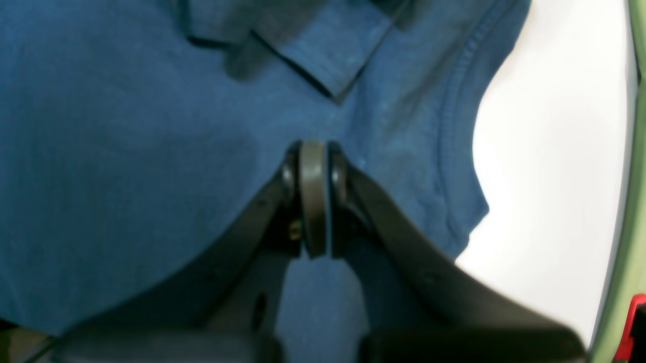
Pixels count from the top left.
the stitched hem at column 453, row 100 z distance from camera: 6.9 in
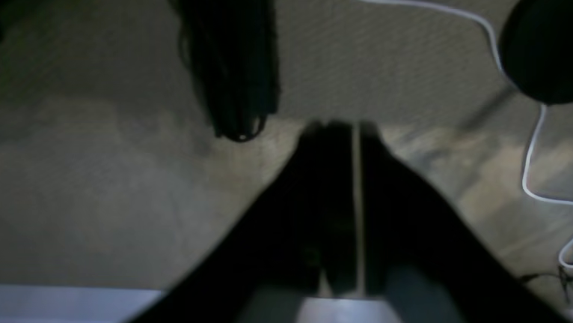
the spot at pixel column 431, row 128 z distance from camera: 22.1 in
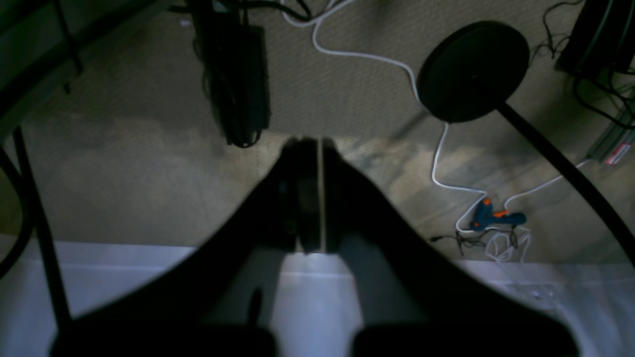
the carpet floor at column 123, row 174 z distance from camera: 21.4 in
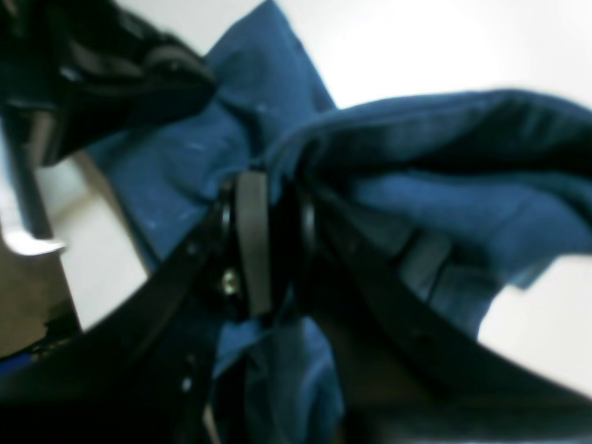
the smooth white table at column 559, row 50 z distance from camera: 9.0 in
